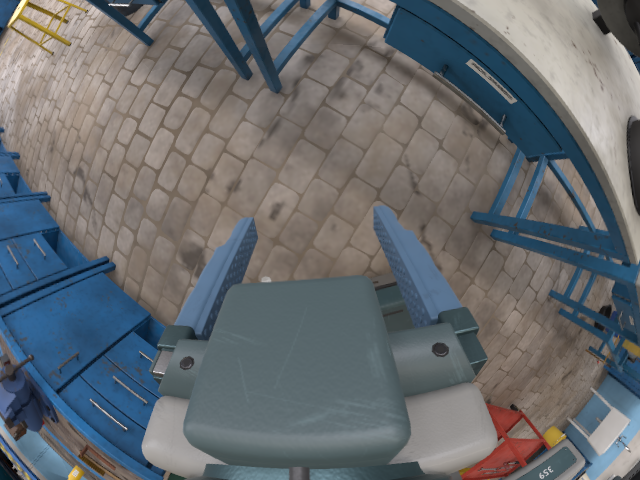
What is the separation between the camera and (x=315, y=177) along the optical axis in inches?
40.85

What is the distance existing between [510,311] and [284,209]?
4.652ft

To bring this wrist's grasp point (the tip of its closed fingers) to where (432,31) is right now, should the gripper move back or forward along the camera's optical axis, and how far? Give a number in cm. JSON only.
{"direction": "forward", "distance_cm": 8.0}

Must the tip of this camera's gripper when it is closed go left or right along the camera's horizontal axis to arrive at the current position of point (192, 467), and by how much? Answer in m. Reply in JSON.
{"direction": "left", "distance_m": 0.022}

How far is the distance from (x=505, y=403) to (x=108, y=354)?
2.575 meters

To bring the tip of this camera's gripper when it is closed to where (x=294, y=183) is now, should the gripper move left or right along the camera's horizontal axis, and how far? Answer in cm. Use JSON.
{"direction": "left", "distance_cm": 10.5}

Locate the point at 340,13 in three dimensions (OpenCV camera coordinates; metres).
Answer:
(0.102, -1.131, 0.880)

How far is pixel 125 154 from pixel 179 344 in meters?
1.470

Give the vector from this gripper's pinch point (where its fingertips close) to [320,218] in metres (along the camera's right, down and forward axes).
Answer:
(0.006, -0.080, 0.898)

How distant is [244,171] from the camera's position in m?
1.031

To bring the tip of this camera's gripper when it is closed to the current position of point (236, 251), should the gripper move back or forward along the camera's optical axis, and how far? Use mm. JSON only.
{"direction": "back", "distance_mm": 41}

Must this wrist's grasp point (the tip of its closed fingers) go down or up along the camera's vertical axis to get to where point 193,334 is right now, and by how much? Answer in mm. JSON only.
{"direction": "down", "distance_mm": 46}

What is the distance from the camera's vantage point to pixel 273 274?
3.642 ft

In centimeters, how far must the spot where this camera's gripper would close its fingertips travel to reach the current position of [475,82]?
37.9

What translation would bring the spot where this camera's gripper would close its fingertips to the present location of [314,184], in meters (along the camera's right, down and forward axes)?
(-0.019, -0.223, 0.872)

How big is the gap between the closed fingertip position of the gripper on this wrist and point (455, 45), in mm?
348

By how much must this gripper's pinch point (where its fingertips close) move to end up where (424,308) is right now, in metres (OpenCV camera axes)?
(0.042, 0.037, -0.085)

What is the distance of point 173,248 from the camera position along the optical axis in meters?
1.093

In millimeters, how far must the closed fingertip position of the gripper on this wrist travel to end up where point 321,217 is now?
901

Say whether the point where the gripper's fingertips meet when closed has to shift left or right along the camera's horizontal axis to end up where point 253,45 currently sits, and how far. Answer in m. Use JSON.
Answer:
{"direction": "left", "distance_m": 0.195}
